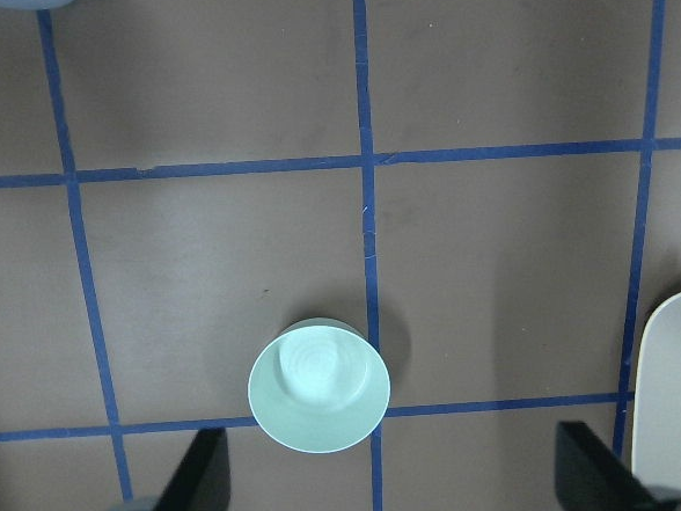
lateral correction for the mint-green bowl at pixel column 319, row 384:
left
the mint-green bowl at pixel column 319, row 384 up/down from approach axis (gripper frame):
down 0.110 metres
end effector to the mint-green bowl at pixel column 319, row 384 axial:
0.327 metres
